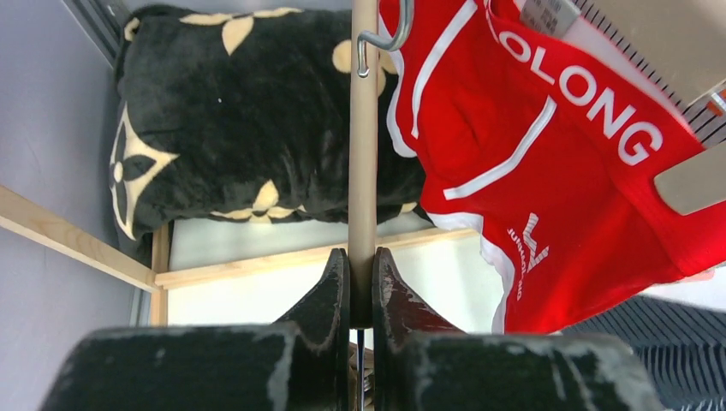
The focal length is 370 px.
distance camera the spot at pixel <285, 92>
0.445 m
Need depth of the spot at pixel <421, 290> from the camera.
0.570 m
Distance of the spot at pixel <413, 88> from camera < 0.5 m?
Yes
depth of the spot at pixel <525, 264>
0.264 m
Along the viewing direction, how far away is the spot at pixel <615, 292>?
0.197 m
